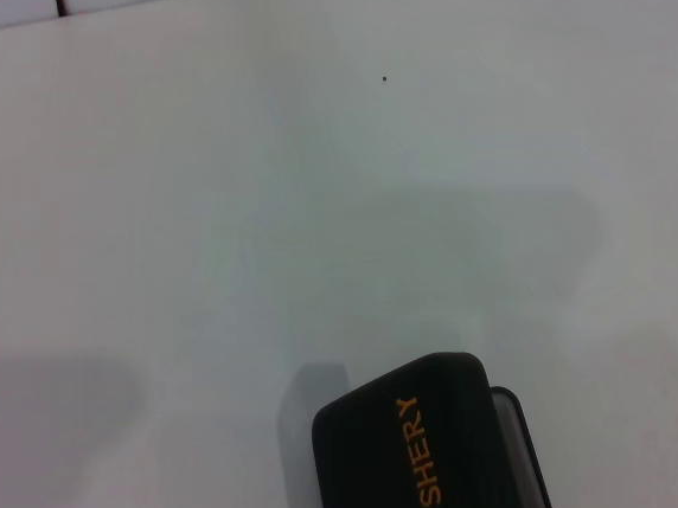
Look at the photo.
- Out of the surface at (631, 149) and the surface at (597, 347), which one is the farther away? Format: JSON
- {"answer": "surface at (631, 149)"}
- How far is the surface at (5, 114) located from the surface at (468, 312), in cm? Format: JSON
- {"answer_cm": 20.1}
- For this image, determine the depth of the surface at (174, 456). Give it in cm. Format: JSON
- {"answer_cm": 24.4}
